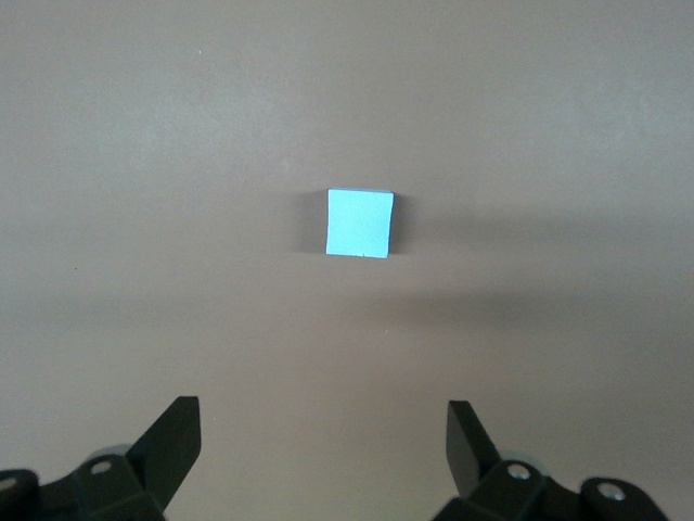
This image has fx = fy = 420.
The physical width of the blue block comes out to 5.6 centimeters.
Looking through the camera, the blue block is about 38.6 centimeters away.
